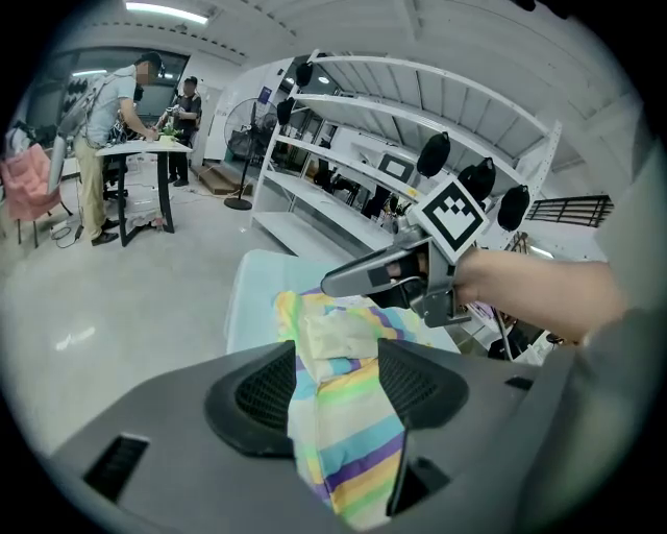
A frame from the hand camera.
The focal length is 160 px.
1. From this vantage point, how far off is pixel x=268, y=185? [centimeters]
221.4 centimeters.
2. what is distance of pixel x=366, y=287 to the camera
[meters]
0.163 meters.
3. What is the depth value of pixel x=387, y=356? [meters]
0.082 meters.
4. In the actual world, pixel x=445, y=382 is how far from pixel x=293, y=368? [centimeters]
8.1 centimeters.
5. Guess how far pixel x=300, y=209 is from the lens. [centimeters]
202.7 centimeters.
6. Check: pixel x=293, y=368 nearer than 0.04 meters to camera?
No.
